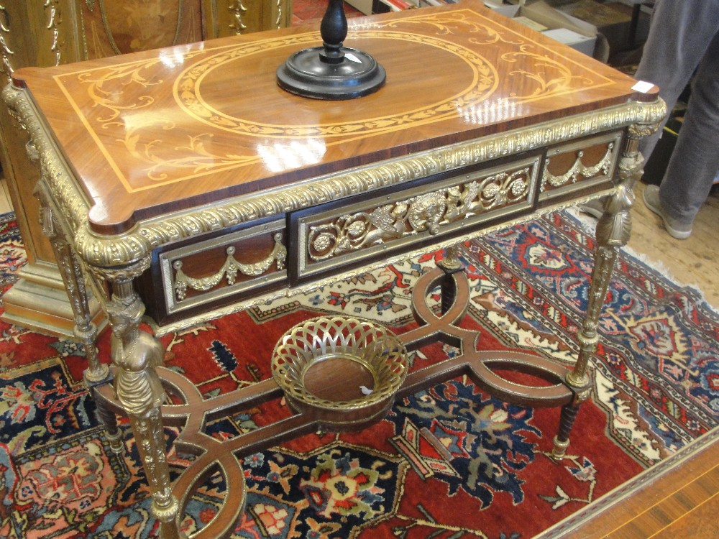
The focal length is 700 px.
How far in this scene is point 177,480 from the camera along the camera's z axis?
1.47 metres

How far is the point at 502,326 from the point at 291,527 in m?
0.94

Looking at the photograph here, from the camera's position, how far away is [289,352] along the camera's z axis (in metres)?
1.79

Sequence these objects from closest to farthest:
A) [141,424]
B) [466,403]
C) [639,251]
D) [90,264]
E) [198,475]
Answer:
[90,264]
[141,424]
[198,475]
[466,403]
[639,251]

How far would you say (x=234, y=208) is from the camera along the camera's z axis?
104 centimetres

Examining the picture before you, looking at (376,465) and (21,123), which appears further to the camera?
(376,465)

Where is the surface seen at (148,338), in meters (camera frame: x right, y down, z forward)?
(-0.32, 0.11, 1.08)

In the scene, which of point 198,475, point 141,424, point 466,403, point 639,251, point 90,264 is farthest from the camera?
point 639,251

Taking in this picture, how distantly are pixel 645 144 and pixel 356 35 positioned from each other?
4.62 feet

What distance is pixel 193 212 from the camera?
1.02 m

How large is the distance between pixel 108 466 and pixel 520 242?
1584mm

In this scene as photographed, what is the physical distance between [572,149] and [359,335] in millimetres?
782

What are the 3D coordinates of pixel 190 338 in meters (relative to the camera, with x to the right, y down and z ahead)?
(-0.50, 0.20, 2.06)

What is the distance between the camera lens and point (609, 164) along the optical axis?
1.48m

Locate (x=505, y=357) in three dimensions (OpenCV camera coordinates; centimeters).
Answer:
(37, 22, 179)

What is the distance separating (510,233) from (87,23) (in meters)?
1.58

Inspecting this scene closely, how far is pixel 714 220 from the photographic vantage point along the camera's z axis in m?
2.79

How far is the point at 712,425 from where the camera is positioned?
1.88 metres

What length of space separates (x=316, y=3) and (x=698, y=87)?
8.60 ft

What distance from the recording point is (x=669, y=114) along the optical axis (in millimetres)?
2793

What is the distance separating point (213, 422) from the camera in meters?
1.83

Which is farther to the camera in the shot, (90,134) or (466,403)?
(466,403)

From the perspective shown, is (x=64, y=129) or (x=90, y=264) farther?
(x=64, y=129)
